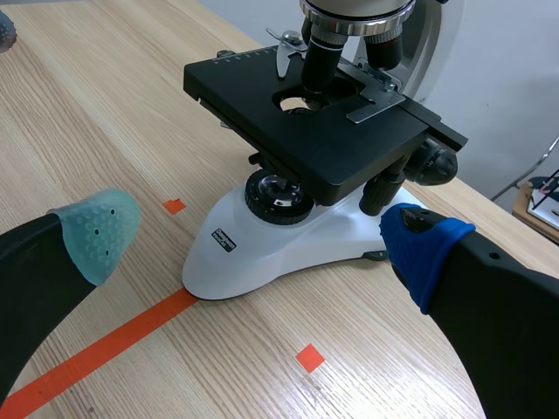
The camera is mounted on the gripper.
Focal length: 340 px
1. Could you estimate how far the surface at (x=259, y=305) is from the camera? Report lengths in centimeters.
Roughly 33.1cm.
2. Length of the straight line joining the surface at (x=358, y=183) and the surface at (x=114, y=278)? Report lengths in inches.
Roughly 9.6in.
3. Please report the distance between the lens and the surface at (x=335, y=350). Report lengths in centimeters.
Roughly 31.7cm.
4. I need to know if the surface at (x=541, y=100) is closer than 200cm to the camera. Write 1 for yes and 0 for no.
1
